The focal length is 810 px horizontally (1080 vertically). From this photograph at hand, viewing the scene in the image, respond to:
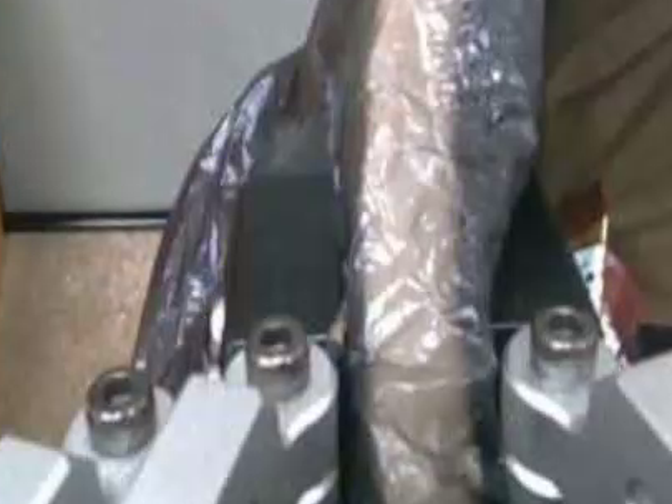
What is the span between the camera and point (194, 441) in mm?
84

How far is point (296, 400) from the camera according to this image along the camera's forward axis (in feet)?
0.326

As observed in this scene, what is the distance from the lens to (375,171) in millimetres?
109

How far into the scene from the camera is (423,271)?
105 millimetres

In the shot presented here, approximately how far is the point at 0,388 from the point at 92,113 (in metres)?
0.172

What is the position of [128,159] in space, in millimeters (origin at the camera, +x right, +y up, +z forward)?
(-174, 58, 671)

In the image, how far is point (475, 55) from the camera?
111 millimetres

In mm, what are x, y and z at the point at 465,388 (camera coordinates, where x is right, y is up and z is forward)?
(16, -12, 102)

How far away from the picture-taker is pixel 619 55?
21.8 centimetres

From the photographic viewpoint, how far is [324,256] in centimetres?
11.7

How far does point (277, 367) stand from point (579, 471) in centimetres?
3.6

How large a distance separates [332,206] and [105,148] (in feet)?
1.881

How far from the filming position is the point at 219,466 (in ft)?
0.270

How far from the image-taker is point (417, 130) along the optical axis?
0.109 meters

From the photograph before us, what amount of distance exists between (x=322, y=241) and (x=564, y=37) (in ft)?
0.388

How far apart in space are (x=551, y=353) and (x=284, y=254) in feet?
0.126

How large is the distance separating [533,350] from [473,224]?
0.58 inches

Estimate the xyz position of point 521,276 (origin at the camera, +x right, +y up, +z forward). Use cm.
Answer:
(2.5, -0.2, 11.2)
